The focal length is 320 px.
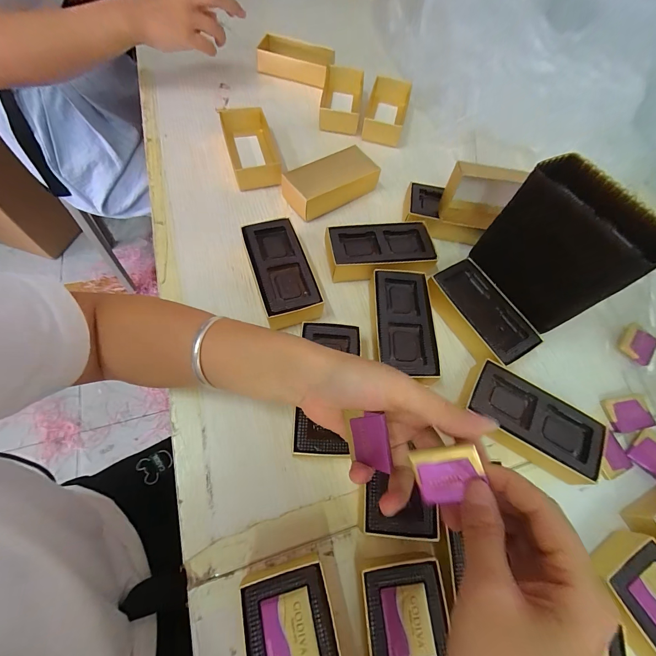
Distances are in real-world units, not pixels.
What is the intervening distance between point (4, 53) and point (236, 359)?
0.540m

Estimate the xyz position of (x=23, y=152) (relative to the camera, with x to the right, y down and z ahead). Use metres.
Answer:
(-0.614, -0.354, 0.643)

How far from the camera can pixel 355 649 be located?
0.734ft

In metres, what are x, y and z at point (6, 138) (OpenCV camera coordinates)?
(-0.649, -0.382, 0.644)

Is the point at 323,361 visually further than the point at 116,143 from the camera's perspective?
No

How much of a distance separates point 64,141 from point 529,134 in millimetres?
839

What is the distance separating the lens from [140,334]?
0.252 metres

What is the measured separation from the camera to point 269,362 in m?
0.220

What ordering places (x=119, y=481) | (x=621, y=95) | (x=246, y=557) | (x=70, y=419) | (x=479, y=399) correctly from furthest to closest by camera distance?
1. (x=70, y=419)
2. (x=119, y=481)
3. (x=621, y=95)
4. (x=479, y=399)
5. (x=246, y=557)

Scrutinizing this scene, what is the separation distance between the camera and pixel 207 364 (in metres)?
0.241

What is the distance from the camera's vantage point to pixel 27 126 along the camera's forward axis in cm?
60.6

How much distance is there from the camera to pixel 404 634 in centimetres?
20.7

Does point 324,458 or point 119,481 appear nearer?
point 324,458

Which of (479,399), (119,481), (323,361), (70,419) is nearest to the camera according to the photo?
(323,361)

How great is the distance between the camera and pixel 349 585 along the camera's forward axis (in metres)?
0.238

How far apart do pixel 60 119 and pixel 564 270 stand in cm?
89.0

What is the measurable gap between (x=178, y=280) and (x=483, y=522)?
33.3 centimetres

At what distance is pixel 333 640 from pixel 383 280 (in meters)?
0.280

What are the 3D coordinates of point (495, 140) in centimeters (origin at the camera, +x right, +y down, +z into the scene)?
(23.3, -26.1, 44.3)

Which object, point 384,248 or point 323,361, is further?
point 384,248

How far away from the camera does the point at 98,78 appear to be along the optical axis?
2.143 ft

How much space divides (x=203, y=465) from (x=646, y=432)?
1.331ft

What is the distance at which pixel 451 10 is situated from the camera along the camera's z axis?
0.434m
